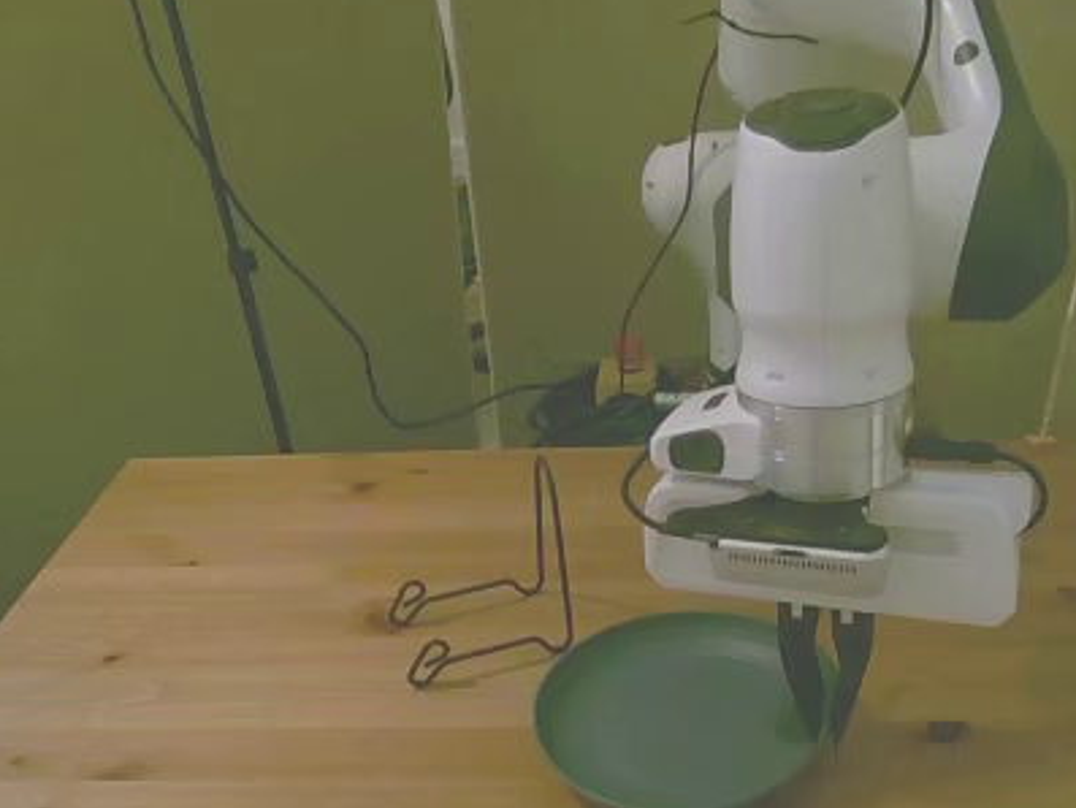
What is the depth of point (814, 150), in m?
0.441
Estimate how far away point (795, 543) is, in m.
0.550
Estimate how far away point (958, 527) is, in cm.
50.9
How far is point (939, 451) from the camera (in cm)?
50.9
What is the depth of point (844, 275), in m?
0.456
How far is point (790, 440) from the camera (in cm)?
49.6
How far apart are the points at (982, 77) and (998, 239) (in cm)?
10.6
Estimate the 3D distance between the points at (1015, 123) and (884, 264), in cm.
14.4
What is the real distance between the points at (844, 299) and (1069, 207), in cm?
15.1
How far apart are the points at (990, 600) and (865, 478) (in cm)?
9.0
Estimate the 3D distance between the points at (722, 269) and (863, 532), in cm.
15.1
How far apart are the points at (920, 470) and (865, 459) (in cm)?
4.0
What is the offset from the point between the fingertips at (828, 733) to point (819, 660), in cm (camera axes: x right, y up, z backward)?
-0.9, 4.6, 2.1
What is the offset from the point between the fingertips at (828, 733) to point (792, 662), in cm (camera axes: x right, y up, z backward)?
-2.5, 4.5, 2.6
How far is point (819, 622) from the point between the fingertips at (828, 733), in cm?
7.6
